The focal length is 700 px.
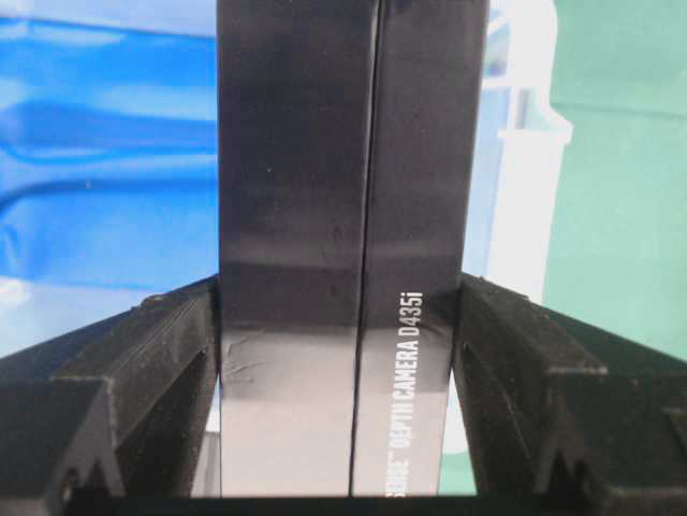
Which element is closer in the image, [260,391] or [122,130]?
[260,391]

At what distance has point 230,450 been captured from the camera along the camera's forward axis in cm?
15.1

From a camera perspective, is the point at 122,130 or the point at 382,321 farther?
the point at 122,130

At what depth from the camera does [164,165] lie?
403 mm

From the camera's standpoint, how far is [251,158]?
131 mm

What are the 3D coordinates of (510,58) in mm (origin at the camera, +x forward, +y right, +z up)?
(264, 64, 78)

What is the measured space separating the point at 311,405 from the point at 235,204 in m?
0.046

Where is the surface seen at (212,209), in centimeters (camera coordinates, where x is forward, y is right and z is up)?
(40.7, -7.5, 3.3)

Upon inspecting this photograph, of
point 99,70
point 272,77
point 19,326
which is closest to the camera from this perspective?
point 272,77

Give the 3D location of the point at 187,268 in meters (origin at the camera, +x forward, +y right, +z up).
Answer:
(0.413, -0.090, -0.001)

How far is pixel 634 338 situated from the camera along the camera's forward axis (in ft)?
1.461

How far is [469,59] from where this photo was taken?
128mm

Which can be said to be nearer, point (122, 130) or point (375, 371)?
point (375, 371)

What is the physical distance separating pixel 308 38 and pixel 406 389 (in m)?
0.073

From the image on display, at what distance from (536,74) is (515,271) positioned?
0.075 m

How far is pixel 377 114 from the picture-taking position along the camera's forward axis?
0.425 ft

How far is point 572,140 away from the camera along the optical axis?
1.387 ft

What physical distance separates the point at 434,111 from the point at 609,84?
0.329 metres

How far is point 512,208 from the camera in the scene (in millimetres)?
269

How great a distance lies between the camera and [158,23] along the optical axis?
38.0 centimetres

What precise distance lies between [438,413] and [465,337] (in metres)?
0.021

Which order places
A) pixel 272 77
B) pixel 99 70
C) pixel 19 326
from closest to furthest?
1. pixel 272 77
2. pixel 99 70
3. pixel 19 326

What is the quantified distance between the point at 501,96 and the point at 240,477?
0.614 ft
